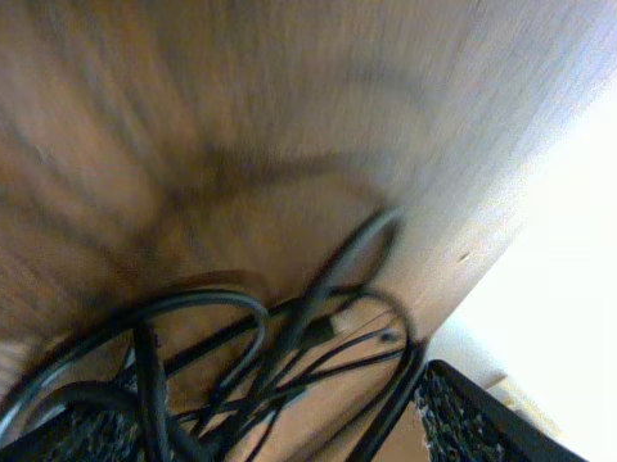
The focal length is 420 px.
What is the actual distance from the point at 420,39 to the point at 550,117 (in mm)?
148

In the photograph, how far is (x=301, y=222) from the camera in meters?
0.107

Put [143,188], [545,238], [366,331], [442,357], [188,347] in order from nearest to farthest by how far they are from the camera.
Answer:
[143,188] → [188,347] → [366,331] → [545,238] → [442,357]

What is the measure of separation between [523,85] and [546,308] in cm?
53.7

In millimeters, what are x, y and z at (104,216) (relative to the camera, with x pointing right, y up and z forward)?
(-31, 2, 63)

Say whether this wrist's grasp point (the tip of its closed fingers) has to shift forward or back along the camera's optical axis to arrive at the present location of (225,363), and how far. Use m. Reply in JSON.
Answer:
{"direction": "forward", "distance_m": 0.047}

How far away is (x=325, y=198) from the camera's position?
4.18 inches

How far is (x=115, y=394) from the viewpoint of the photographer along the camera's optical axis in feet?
0.234

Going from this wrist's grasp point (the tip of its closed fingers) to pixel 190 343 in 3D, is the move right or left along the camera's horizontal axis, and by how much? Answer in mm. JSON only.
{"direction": "left", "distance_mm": 30}

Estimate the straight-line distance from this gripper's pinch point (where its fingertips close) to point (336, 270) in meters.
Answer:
0.059

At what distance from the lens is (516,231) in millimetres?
457

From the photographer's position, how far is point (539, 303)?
594 mm

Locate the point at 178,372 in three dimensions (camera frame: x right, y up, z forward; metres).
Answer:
(-0.038, -0.041, 0.120)

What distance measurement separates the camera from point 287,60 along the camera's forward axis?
6.5 cm

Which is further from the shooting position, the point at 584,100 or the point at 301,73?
the point at 584,100

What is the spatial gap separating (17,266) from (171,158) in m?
0.027

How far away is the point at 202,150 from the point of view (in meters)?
0.067

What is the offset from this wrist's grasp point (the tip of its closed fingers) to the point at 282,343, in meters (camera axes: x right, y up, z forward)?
(-0.007, -0.007, 0.055)

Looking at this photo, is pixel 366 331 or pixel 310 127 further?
pixel 366 331

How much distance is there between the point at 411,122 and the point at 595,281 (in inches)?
20.11

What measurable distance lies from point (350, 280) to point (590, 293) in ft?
1.578

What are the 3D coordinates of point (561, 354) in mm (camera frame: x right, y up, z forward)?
(372, -183, 615)

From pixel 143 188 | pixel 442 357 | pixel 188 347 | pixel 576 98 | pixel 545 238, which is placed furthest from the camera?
pixel 442 357

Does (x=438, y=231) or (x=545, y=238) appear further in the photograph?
(x=545, y=238)

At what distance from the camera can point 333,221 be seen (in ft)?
0.389

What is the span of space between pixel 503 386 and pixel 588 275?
355 mm

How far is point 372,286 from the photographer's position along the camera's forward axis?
0.200 meters
